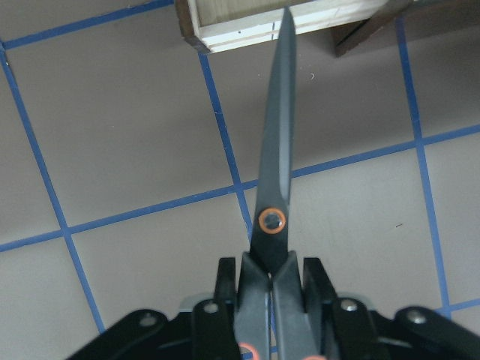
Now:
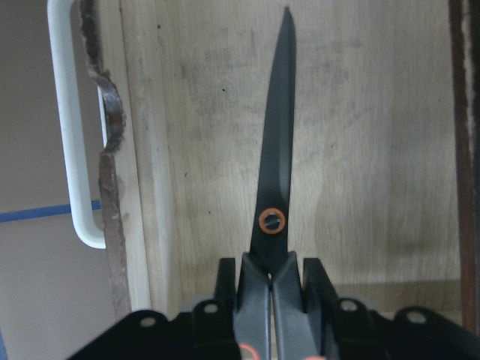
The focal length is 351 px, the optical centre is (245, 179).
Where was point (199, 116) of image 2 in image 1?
out of view
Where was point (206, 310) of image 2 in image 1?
on the gripper
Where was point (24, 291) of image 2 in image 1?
[46, 111]
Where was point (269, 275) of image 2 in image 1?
moved
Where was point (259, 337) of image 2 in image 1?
moved
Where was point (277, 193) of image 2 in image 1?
moved
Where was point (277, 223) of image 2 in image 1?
moved
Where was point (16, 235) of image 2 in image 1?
[32, 58]
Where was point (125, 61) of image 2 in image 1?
out of view
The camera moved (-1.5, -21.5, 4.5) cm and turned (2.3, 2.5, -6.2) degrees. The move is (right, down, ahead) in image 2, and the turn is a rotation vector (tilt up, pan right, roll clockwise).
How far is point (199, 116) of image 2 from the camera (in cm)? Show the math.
In image 1: out of view, so can't triangulate
Depth by eye ≈ 24.0 cm
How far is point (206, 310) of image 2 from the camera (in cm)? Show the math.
In image 1: it moves with the camera, so can't triangulate
Depth by eye ≈ 10.4 cm
